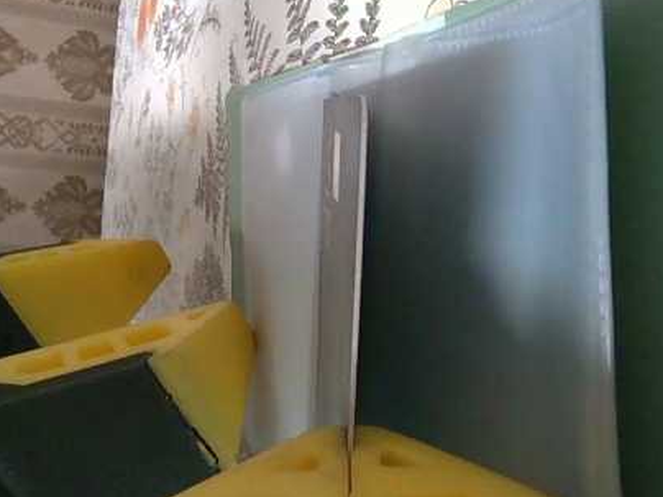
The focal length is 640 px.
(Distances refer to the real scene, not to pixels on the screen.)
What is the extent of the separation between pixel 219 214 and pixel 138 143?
0.199 m

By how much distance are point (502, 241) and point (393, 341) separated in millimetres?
33

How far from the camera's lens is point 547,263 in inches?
3.17

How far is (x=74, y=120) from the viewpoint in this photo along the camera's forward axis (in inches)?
24.47

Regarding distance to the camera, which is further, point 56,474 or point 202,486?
point 56,474

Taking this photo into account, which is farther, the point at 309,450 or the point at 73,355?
the point at 73,355

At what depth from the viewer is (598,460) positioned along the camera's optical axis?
0.072 m

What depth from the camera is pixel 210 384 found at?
14.8 centimetres

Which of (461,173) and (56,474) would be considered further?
(56,474)

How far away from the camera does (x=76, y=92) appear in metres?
0.618

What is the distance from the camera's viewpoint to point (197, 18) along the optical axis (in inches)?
11.14

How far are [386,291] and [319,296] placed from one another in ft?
0.085

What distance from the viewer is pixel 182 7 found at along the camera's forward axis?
1.016 ft

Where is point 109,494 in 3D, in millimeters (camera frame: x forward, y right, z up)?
(135, -46, -51)

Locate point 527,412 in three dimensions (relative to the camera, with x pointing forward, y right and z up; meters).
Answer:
(0.084, 0.026, -0.021)

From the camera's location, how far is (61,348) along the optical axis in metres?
0.148

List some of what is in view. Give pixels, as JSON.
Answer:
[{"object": "thin credit card", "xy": [340, 264]}]

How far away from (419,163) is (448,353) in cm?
3.1
